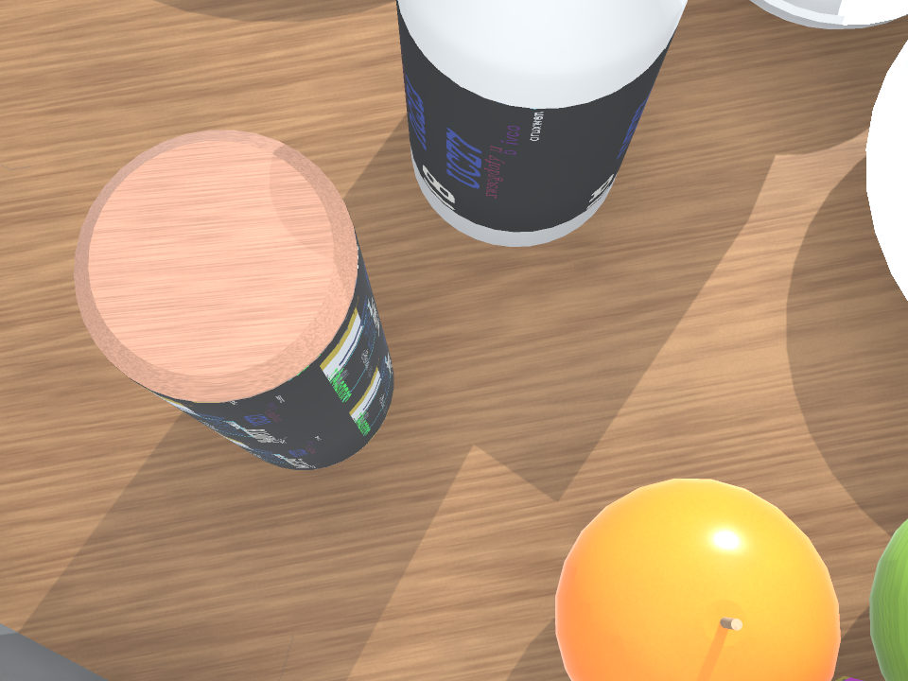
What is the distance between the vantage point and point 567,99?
0.765 ft

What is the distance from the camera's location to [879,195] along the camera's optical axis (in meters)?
0.309

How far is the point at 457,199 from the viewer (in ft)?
1.016

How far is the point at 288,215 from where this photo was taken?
7.76 inches

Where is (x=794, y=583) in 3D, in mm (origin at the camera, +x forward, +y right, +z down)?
(253, 81, 58)

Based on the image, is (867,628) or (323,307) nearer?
(323,307)

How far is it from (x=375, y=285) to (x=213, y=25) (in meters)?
0.105

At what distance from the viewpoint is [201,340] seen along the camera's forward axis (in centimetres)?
19.2

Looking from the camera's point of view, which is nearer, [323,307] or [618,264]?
[323,307]

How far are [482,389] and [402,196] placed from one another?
0.067 meters

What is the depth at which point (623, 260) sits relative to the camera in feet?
1.099

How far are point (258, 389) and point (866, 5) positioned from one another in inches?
10.05

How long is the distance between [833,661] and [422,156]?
173 mm

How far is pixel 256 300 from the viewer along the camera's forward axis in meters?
0.194

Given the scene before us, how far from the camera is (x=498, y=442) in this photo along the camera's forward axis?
1.058 feet

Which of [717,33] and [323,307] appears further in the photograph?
[717,33]

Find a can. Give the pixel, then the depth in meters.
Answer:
(238, 296), 0.194 meters

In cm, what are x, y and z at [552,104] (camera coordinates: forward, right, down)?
(23.5, 2.2, -5.2)
